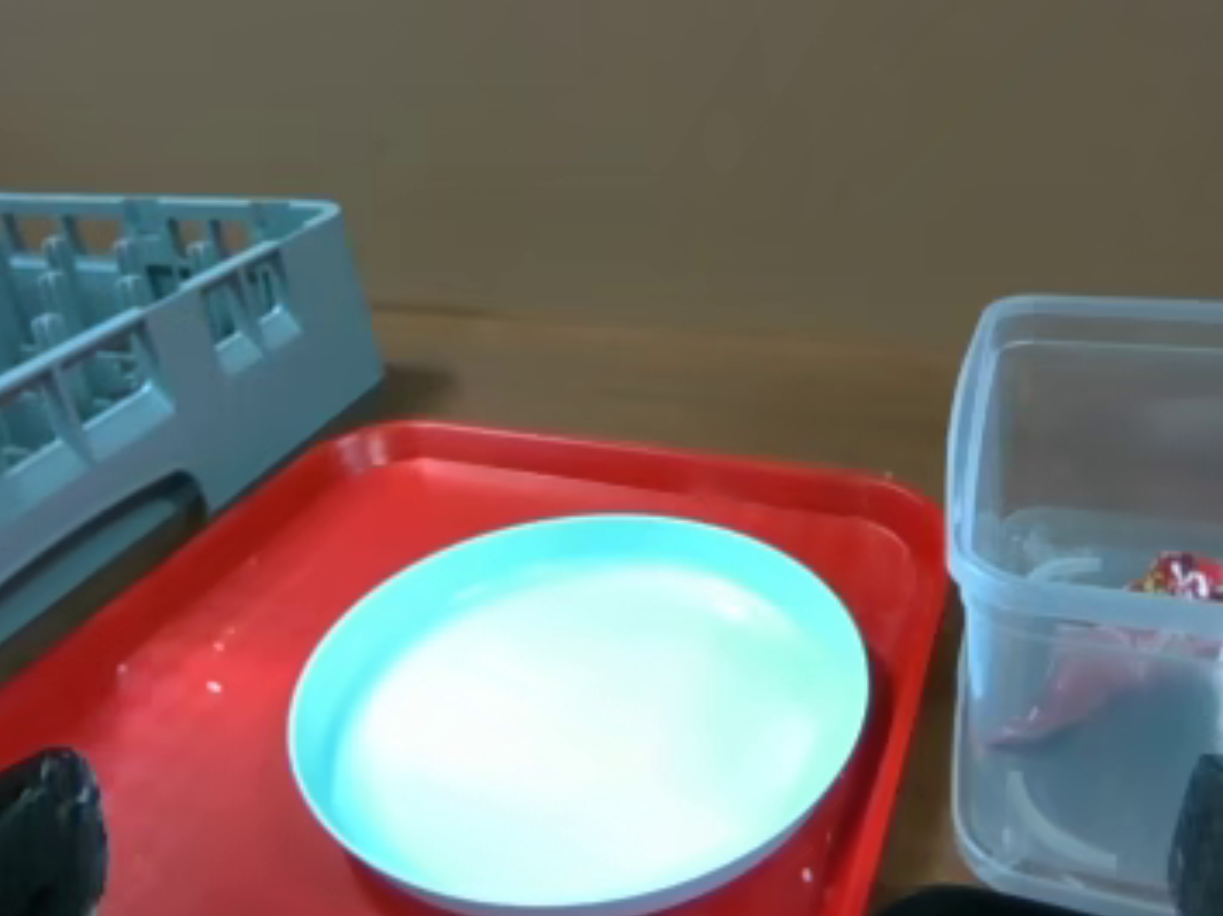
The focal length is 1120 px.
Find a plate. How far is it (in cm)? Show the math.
Pixel: (583, 697)
Endpoints: (291, 721), (862, 721)
Apparent span = 862 − 291 = 571 px
Real span ≈ 18.0 cm
Distance = focal length × real span / apparent span = 1120 × 18.0 / 571 = 35.3 cm
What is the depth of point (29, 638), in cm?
43.5
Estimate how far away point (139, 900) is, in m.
0.317
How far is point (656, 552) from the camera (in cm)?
43.4
